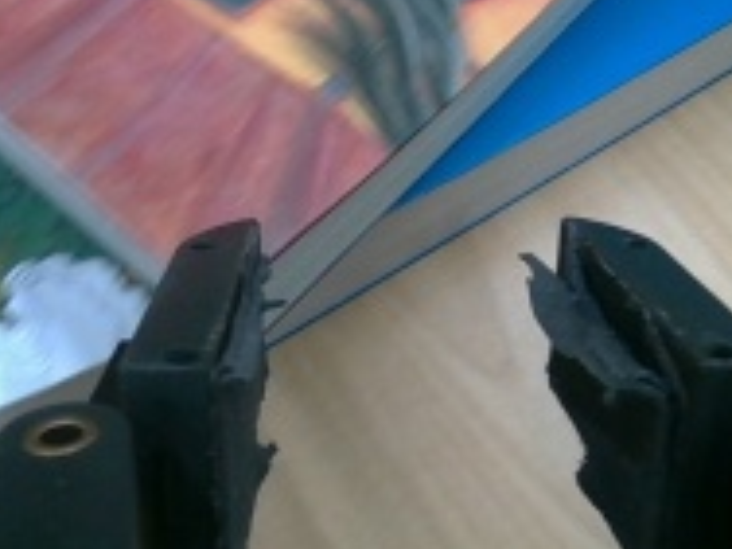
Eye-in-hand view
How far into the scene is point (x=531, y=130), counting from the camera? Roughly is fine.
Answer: 15 centimeters
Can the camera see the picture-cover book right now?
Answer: yes
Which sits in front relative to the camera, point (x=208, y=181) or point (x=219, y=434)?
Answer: point (x=219, y=434)
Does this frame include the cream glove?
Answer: no
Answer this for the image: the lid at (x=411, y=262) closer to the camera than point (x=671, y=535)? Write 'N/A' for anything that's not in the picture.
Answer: N/A
